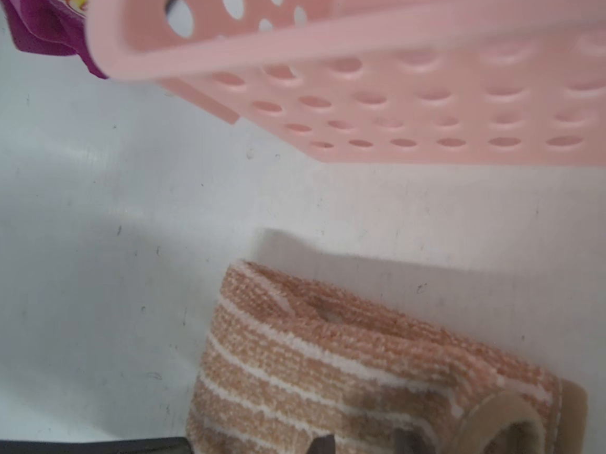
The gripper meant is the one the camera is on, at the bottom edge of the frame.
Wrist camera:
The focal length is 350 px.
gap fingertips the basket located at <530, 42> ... 0.09 m.
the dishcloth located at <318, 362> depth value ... 0.11 m.
